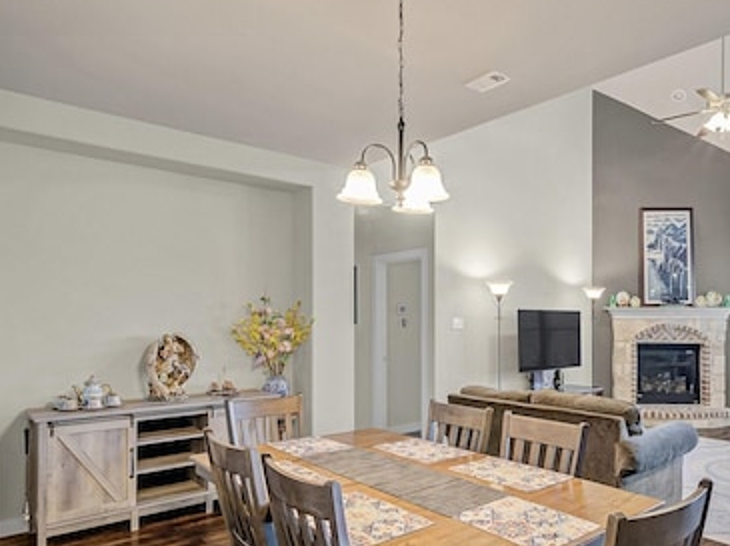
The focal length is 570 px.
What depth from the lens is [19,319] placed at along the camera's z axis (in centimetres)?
412

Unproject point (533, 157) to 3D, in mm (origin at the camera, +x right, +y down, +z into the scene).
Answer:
(2018, -1357, 6658)

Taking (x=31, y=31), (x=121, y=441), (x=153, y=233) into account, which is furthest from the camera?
(x=153, y=233)

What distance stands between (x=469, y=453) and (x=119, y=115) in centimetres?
316

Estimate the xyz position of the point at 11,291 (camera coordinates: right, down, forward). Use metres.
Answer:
(-2.19, 0.14, 4.09)

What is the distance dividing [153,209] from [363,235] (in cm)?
248

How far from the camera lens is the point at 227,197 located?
494 cm

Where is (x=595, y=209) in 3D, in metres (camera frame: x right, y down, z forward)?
(3.10, -0.85, 7.34)

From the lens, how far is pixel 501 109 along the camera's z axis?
365 centimetres

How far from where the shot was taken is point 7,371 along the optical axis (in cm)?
406

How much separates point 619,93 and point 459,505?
6811 mm

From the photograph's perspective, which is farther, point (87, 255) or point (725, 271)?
point (725, 271)

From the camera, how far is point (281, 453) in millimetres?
2711

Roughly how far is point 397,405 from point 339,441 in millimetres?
3537

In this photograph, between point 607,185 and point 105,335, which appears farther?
point 607,185

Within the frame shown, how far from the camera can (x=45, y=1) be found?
2.77m

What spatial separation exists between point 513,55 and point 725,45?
400 centimetres

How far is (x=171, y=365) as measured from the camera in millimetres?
4441

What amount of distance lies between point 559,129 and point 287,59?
190 inches

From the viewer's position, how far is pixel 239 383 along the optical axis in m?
4.85

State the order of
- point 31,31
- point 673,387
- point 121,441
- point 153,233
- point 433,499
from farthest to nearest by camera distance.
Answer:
point 673,387
point 153,233
point 121,441
point 31,31
point 433,499

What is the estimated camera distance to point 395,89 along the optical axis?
11.2ft

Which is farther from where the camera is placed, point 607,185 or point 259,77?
point 607,185
